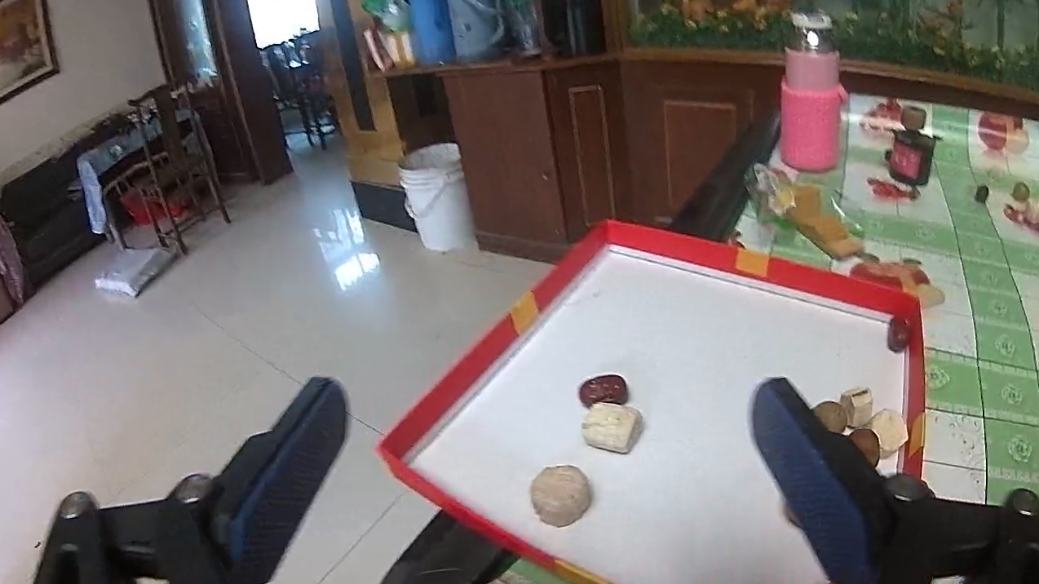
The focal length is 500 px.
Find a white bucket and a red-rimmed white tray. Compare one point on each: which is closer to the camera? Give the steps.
White bucket: pixel (430, 173), depth ≈ 189.8 cm
Red-rimmed white tray: pixel (692, 320), depth ≈ 33.6 cm
Comparison: 33.6 < 189.8
Answer: red-rimmed white tray
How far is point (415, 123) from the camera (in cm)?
209.0
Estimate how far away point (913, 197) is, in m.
0.460
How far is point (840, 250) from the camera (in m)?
0.390
